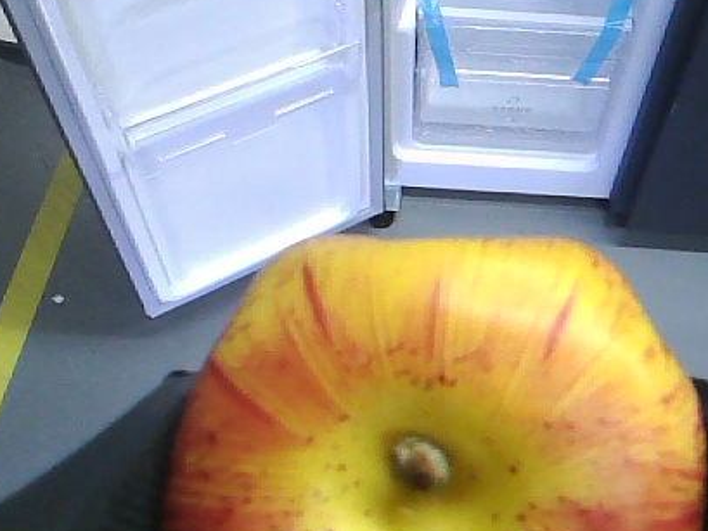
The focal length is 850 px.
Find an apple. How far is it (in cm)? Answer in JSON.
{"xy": [438, 457], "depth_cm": 9.8}
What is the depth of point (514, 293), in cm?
9.9
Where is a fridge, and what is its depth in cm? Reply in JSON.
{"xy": [281, 30], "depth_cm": 93.7}
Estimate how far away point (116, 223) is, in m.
1.01
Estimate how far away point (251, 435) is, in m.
0.10
